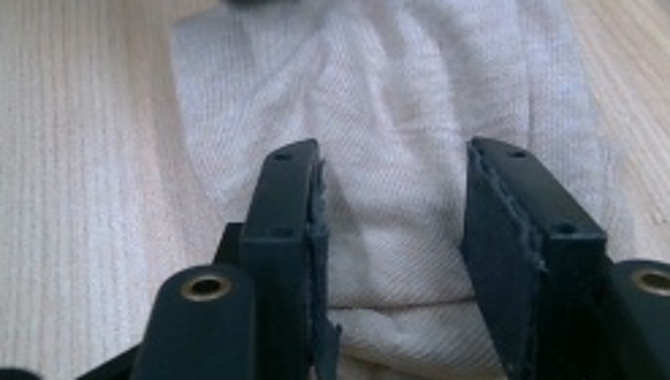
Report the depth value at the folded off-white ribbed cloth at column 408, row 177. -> Approximately 97 millimetres
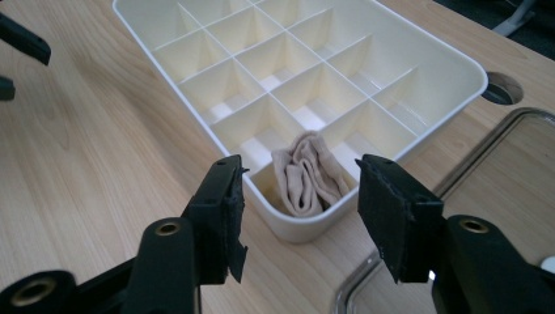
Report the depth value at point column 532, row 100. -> Approximately 293 millimetres
